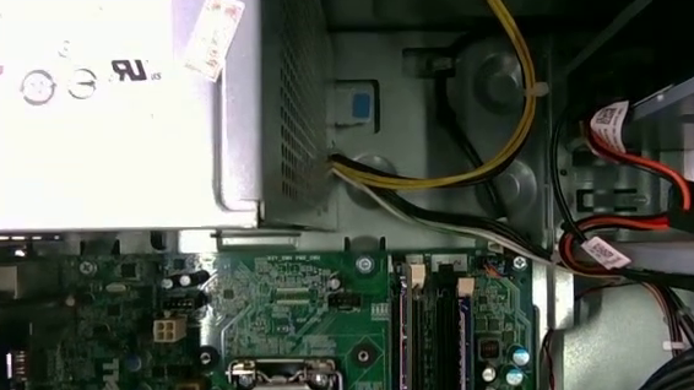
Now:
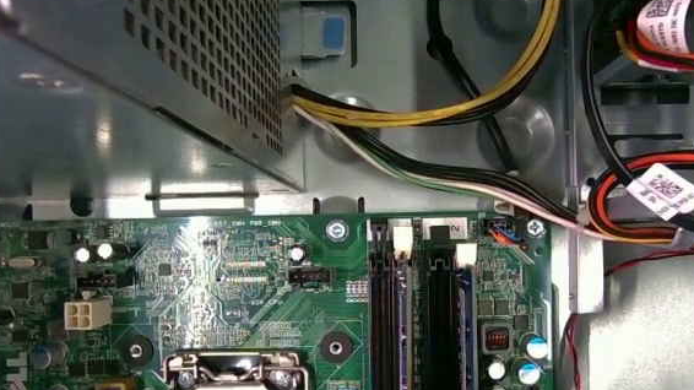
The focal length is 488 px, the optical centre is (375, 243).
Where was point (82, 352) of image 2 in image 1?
[162, 359]
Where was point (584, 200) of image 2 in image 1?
[557, 242]
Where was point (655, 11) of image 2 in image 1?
[602, 119]
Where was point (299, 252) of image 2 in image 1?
[337, 282]
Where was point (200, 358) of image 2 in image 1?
[257, 364]
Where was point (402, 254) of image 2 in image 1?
[417, 285]
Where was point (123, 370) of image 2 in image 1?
[195, 373]
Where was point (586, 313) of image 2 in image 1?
[560, 329]
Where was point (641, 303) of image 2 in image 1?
[605, 320]
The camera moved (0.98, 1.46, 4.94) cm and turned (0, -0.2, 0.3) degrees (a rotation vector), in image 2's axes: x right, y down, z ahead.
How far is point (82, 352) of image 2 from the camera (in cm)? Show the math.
Same point in image 1: (162, 359)
Lens distortion: small
Corrected for the turn = (162, 359) rotated by (0, 0.2, -0.3) degrees = (165, 360)
Shift in x = 165 − 82 = 83 px
Pixels from centre = 165 − 375 = -210 px
Depth = (focal length × move right − pixels from centre × move ahead) ÷ shift = (488 × 0.98 − (-210) × 4.94) ÷ 83 = (478.24 − (-1037.4)) ÷ 83 = 1515.64 ÷ 83 = 18.3 cm
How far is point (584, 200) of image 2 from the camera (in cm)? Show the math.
Same point in image 1: (557, 242)
Lens distortion: small
Corrected for the turn = (557, 242) rotated by (0, 0.2, -0.3) degrees = (559, 241)
Shift in y = 241 − 200 = 41 px
Pixels from centre = 241 − 243 = -2 px
Depth = (focal length × move down − pixels from centre × move ahead) ÷ shift = (488 × 1.46 − (-2) × 4.94) ÷ 41 = (712.48 − (-9.88)) ÷ 41 = 722.36 ÷ 41 = 17.6 cm
